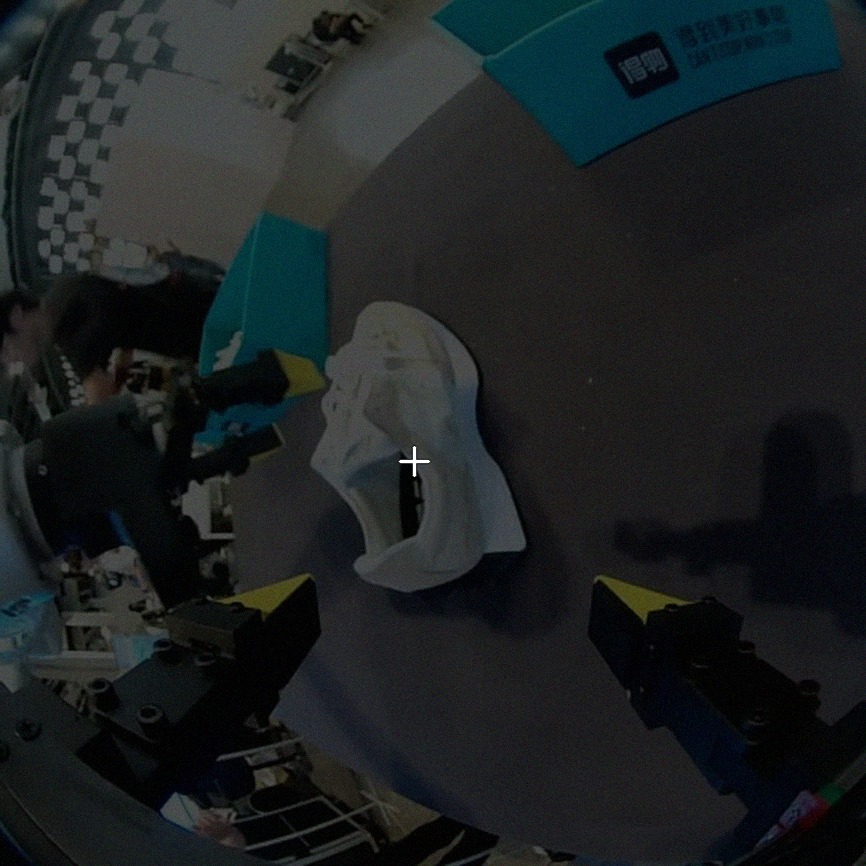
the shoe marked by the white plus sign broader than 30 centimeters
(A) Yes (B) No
(B)
